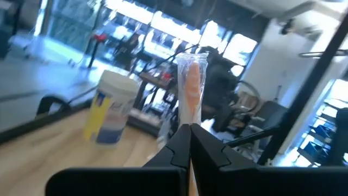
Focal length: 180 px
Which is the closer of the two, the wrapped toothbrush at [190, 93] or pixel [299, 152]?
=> The wrapped toothbrush at [190, 93].
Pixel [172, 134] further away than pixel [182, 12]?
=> No.
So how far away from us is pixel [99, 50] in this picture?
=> 14.5 ft.
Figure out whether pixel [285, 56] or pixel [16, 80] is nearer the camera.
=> Pixel [16, 80].
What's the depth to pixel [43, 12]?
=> 14.5 ft.
